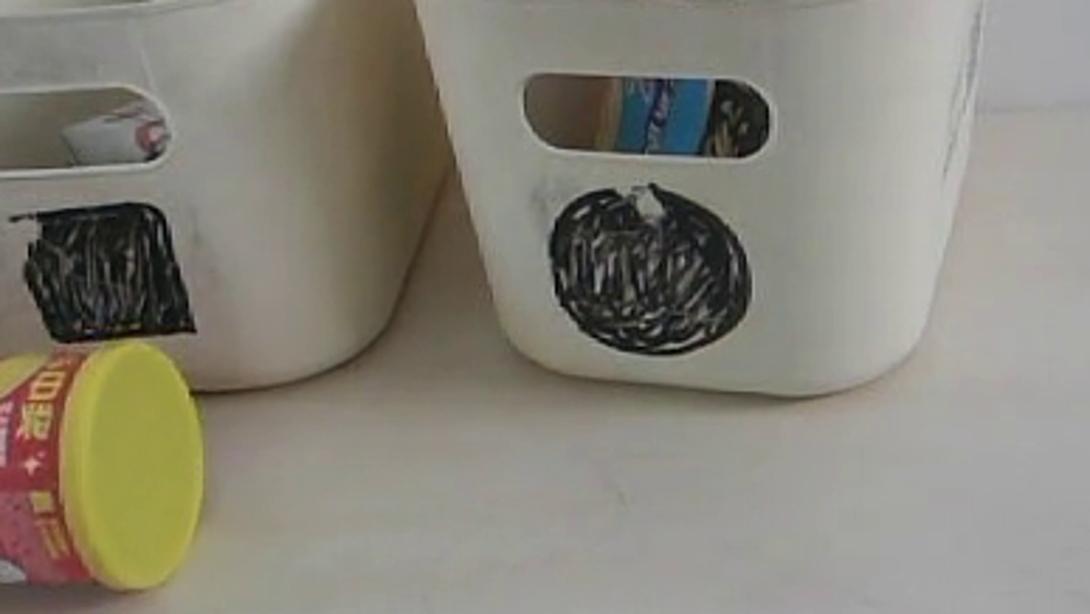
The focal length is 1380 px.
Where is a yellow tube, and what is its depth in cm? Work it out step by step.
Position in the image: (18, 471)
Edge pixels: (23, 359), (23, 581)
Span in the image = 581 - 359 = 222 px
Actual span ≈ 6.1 cm
Depth = focal length · actual span / span in the image = 1380 · 6.1 / 222 = 37.9 cm
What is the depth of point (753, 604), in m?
0.391
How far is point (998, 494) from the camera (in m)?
0.425
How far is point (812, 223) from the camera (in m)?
0.423
